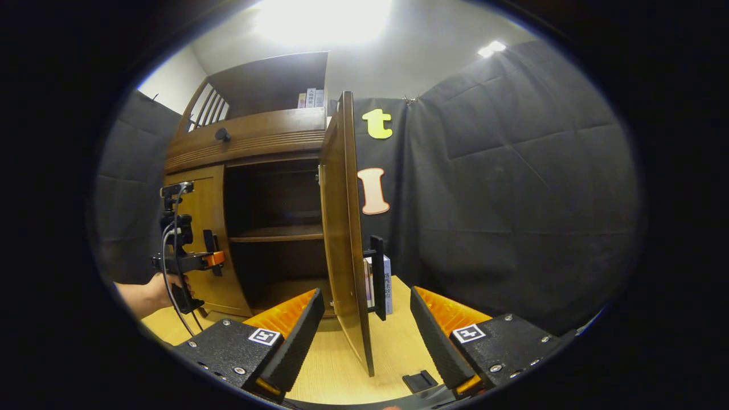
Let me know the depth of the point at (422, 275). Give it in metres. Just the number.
0.947
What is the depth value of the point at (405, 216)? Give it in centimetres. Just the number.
115.1
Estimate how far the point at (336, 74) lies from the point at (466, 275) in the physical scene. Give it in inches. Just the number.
76.2
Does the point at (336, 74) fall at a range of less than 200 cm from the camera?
Yes.
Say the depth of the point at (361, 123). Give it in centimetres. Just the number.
118.8
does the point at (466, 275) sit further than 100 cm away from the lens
No.
